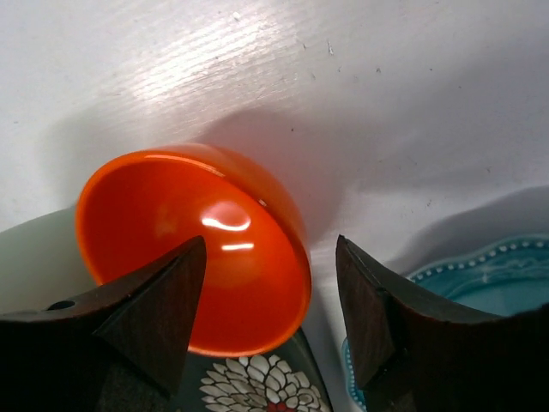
Taking depth into account, what's the distance between the surface at (x=106, y=214) and the surface at (x=419, y=396)? -> approximately 145 millimetres
Which lies at the greater depth: the surface at (x=406, y=358) or the surface at (x=305, y=124)? -> the surface at (x=305, y=124)
The surface at (x=419, y=396) or the surface at (x=147, y=350): which one is farther away from the camera? -> the surface at (x=147, y=350)
how far apart the surface at (x=462, y=127) and the surface at (x=406, y=358) -> approximately 121 millimetres
Quick one: depth of the surface at (x=106, y=214)? -> approximately 156 millimetres
Of the surface at (x=245, y=232) and the surface at (x=462, y=127), which has the smaller depth? -> the surface at (x=462, y=127)
Based on this photo, what's the distance between the surface at (x=305, y=124) and the surface at (x=245, y=232)? -> approximately 67 millimetres
